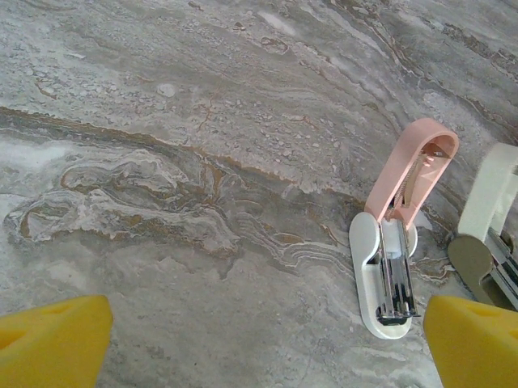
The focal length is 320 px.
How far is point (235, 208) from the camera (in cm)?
17.4
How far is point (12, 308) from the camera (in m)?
0.127
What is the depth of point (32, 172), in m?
0.150
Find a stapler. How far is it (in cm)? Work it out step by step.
Location: (382, 232)
Edges: (369, 330), (420, 119)
Size in pixels = √((420 − 369)² + (330 − 119)²) = 217 px
Physical size ≈ 10.9 cm
Depth = focal length × physical size ÷ size in pixels = 320 × 10.9 ÷ 217 = 16.1 cm
